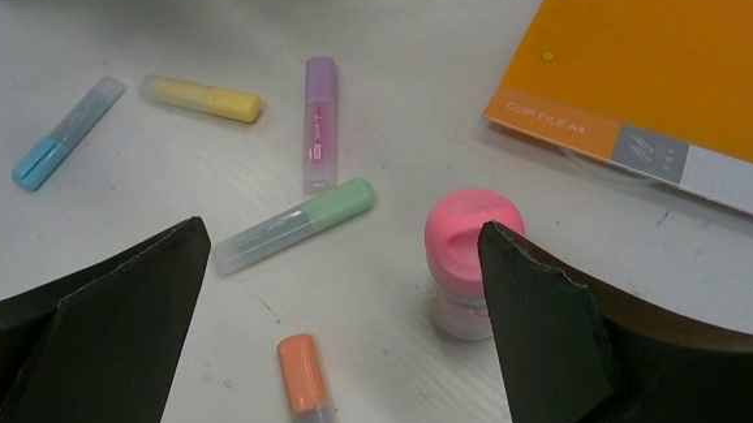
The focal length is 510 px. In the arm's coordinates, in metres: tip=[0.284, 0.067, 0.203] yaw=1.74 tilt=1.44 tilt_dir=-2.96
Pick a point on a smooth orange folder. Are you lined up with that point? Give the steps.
Smooth orange folder: at (645, 68)
Spot straight below the gripper: (397, 363)
Offset right in the picture ~ 0.185 m
Offset up in the picture ~ 0.191 m
Picture right, in the arm's axes = (cos(yaw), sin(yaw)) = (cos(1.74), sin(1.74)) = (-0.168, 0.986)
Picture up, in the arm's axes = (-sin(yaw), cos(yaw)) = (-0.986, -0.168)
Move = offset right * picture right + offset up * picture up = 0.185 * (-0.168, 0.986) + 0.191 * (-0.986, -0.168) = (-0.219, 0.150) m
New position = tip + move = (0.284, 0.067) + (-0.219, 0.150) = (0.065, 0.217) m
Length of the move = sqrt((-0.219)**2 + 0.150**2) = 0.265 m
Lined up (within 0.02 m)? 0.265 >= 0.02, so no
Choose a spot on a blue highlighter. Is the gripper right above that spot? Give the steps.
Blue highlighter: at (48, 152)
Spot straight below the gripper: (397, 363)
Offset right in the picture ~ -0.283 m
Offset up in the picture ~ 0.171 m
Picture right, in the arm's axes = (cos(yaw), sin(yaw)) = (cos(1.74), sin(1.74)) = (-0.168, 0.986)
Picture up, in the arm's axes = (-sin(yaw), cos(yaw)) = (-0.986, -0.168)
Move = offset right * picture right + offset up * picture up = -0.283 * (-0.168, 0.986) + 0.171 * (-0.986, -0.168) = (-0.121, -0.308) m
New position = tip + move = (0.284, 0.067) + (-0.121, -0.308) = (0.163, -0.241) m
Length of the move = sqrt((-0.121)**2 + (-0.308)**2) = 0.331 m
Lined up (within 0.02 m)? 0.331 >= 0.02, so no
